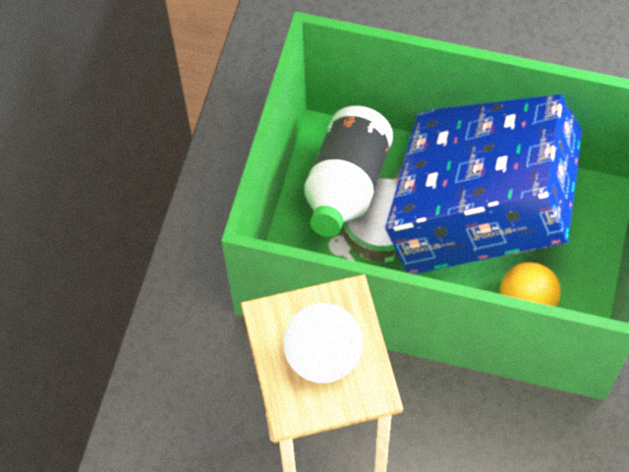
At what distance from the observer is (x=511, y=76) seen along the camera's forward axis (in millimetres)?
1370

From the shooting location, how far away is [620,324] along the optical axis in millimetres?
1230

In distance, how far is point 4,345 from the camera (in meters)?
1.658

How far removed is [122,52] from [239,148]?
1.376 ft

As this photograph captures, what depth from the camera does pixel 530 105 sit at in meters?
1.382

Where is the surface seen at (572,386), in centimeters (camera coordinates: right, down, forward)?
(25.3, 14.8, 136.8)

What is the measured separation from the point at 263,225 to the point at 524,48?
37.4cm

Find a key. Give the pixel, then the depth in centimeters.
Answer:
[340,248], 145.0 centimeters

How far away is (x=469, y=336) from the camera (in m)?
1.324

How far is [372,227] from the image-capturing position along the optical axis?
1421mm

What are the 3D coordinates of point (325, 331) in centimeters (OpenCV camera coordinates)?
(0.8, 7.0, 101.7)

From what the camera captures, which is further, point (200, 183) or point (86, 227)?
point (86, 227)

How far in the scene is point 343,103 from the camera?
1.497 m

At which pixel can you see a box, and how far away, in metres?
(485, 182), 1.308 metres

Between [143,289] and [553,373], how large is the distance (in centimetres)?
42.4

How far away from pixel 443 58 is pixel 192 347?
383 mm

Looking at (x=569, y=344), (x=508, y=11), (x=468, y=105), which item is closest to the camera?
(x=569, y=344)

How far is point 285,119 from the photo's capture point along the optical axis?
4.627 ft

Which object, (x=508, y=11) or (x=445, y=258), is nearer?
(x=445, y=258)
